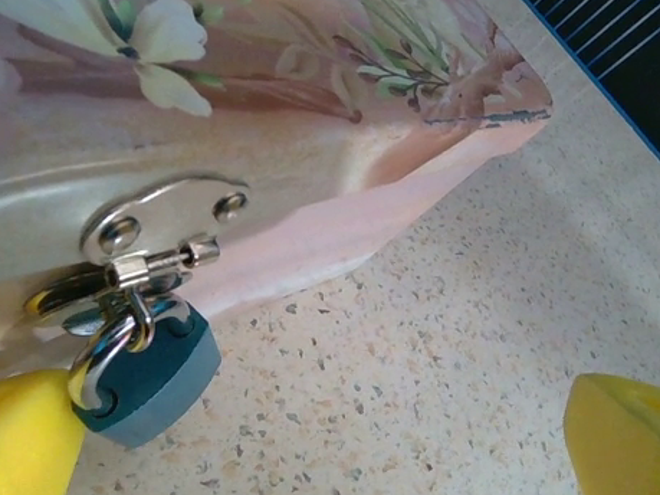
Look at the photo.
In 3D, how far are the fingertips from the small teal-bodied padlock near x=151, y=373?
2.8 cm
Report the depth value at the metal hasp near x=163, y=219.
6.8 cm
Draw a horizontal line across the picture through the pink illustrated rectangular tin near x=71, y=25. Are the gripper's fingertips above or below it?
below
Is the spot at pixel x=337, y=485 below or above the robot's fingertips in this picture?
below
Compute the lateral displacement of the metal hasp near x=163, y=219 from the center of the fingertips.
2.0 cm to the left
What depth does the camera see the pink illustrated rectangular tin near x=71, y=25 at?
6.5 cm
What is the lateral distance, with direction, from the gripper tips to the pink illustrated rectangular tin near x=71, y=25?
3.0 cm to the left
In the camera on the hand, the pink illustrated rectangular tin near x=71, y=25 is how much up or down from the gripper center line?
6.1 cm up
